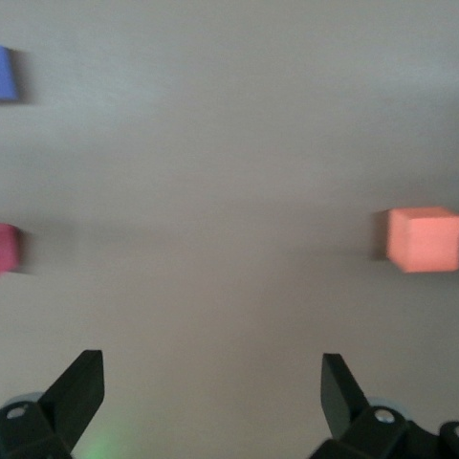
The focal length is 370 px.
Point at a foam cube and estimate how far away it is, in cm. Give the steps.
Location: (426, 234)
Endpoints: (426, 207), (426, 272)
Size in pixels = 272 − 207 = 65 px
True size ≈ 7.6 cm
Distance = focal length × true size ÷ size in pixels = 370 × 7.6 ÷ 65 = 43.3 cm
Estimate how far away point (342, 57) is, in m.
0.417
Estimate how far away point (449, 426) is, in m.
0.100
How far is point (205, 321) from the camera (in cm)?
51.9
